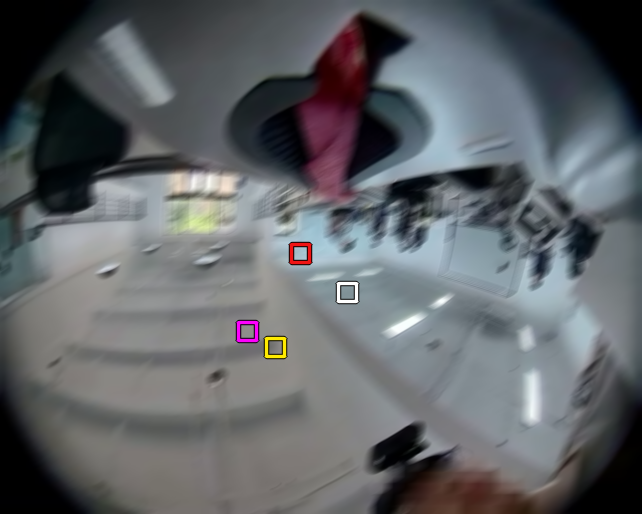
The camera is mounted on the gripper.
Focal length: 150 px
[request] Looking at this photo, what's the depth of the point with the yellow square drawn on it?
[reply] approximately 3.03 metres
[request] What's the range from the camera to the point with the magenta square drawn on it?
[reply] approximately 3.28 metres
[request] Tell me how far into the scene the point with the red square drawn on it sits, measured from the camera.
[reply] approximately 5.67 metres
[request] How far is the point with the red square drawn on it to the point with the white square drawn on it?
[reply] approximately 2.41 metres
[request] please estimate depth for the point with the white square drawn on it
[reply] approximately 5.93 metres
